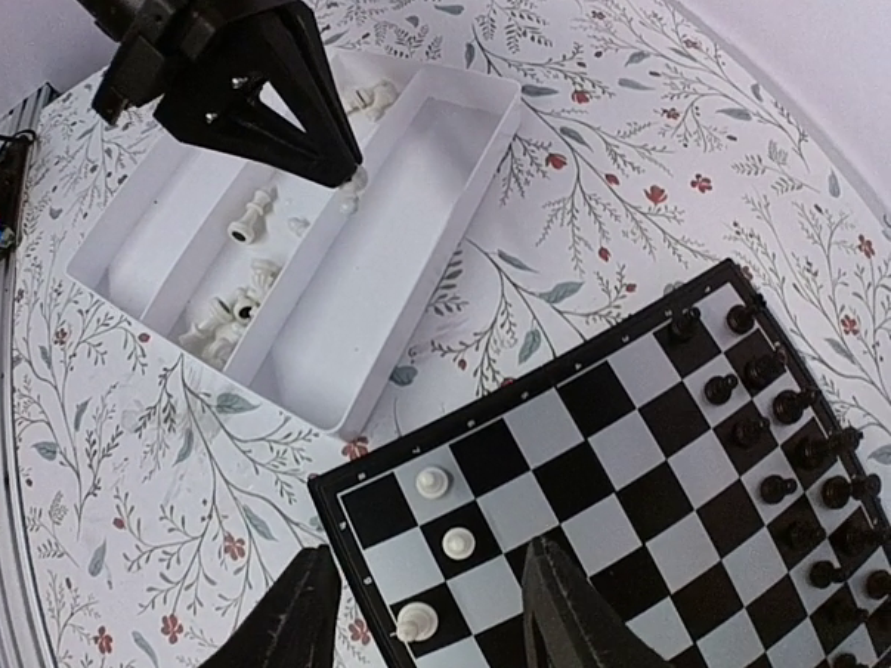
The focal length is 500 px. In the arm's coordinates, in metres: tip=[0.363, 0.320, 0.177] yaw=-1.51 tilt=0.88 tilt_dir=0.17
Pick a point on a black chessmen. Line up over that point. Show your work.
Black chessmen: at (721, 386)
Going straight down, the gripper lands at: (466, 545)
Offset right in the image ≈ 0.141 m
Offset up in the image ≈ 0.068 m
Image right, in the arm's axes = (cos(yaw), sin(yaw)) = (cos(-1.51), sin(-1.51)) = (0.061, -0.998)
Image up, in the arm's axes = (-sin(yaw), cos(yaw)) = (0.998, 0.061)
Move = offset right · image right + offset up · image up = 0.141 · (0.061, -0.998) + 0.068 · (0.998, 0.061) = (0.076, -0.137) m
New position = tip + move = (0.363, 0.320) + (0.076, -0.137) = (0.439, 0.183) m
Distance to move = √(0.076² + (-0.137)²) = 0.157 m
Lined up already (within 0.02 m)? 0.157 ≥ 0.02, so no
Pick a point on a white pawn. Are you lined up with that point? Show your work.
White pawn: at (415, 624)
Going straight down, the gripper lands at: (466, 545)
Offset right in the image ≈ -0.024 m
Offset up in the image ≈ -0.039 m
Image right, in the arm's axes = (cos(yaw), sin(yaw)) = (cos(-1.51), sin(-1.51)) = (0.061, -0.998)
Image up, in the arm's axes = (-sin(yaw), cos(yaw)) = (0.998, 0.061)
Move = offset right · image right + offset up · image up = -0.024 · (0.061, -0.998) + (-0.039) · (0.998, 0.061) = (-0.040, 0.022) m
New position = tip + move = (0.363, 0.320) + (-0.040, 0.022) = (0.323, 0.342) m
Distance to move = √((-0.040)² + 0.022²) = 0.046 m
Lined up (within 0.02 m)? 0.046 ≥ 0.02, so no
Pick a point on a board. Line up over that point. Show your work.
Board: at (603, 454)
Going straight down, the gripper lands at: (466, 545)
Offset right in the image ≈ 0.072 m
Offset up in the image ≈ 0.041 m
Image right, in the arm's axes = (cos(yaw), sin(yaw)) = (cos(-1.51), sin(-1.51)) = (0.061, -0.998)
Image up, in the arm's axes = (-sin(yaw), cos(yaw)) = (0.998, 0.061)
Move = offset right · image right + offset up · image up = 0.072 · (0.061, -0.998) + 0.041 · (0.998, 0.061) = (0.045, -0.069) m
New position = tip + move = (0.363, 0.320) + (0.045, -0.069) = (0.408, 0.251) m
Distance to move = √(0.045² + (-0.069)²) = 0.082 m
Lined up already (within 0.02 m)? 0.082 ≥ 0.02, so no
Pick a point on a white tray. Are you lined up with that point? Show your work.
White tray: at (324, 342)
Going straight down, the gripper lands at: (466, 545)
Offset right in the image ≈ -0.082 m
Offset up in the image ≈ 0.120 m
Image right, in the arm's axes = (cos(yaw), sin(yaw)) = (cos(-1.51), sin(-1.51)) = (0.061, -0.998)
Image up, in the arm's axes = (-sin(yaw), cos(yaw)) = (0.998, 0.061)
Move = offset right · image right + offset up · image up = -0.082 · (0.061, -0.998) + 0.120 · (0.998, 0.061) = (0.115, 0.089) m
New position = tip + move = (0.363, 0.320) + (0.115, 0.089) = (0.478, 0.409) m
Distance to move = √(0.115² + 0.089²) = 0.145 m
Lined up (within 0.02 m)? 0.145 ≥ 0.02, so no
